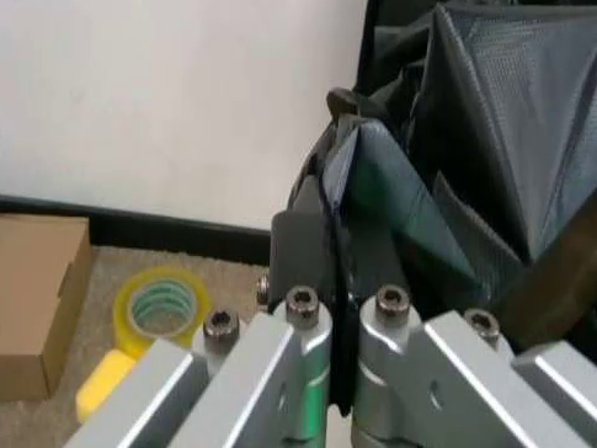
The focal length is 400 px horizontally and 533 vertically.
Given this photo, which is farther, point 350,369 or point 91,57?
point 91,57

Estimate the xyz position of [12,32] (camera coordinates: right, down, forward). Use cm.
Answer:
(-32.5, -16.3, 43.5)

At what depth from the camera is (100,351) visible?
45.1 centimetres

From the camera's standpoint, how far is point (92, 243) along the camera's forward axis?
0.534 metres

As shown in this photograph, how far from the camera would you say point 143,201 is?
527 millimetres

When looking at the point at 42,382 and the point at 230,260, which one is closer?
the point at 42,382

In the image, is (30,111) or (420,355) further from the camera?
(30,111)

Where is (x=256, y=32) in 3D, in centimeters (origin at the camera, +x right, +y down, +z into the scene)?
(-5.0, -17.0, 46.6)

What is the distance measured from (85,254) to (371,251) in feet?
1.573

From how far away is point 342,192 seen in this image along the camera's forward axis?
0.130 m

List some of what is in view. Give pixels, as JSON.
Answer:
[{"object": "garbage bag", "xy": [511, 123]}]

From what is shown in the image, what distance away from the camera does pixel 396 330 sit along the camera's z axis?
0.093 meters

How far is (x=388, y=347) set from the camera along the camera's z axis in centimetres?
9.1

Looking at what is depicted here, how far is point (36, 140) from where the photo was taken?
0.486 meters

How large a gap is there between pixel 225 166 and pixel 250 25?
0.138 m

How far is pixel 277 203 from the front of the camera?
21.40 inches

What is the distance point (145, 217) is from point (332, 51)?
11.50 inches

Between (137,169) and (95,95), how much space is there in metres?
0.083
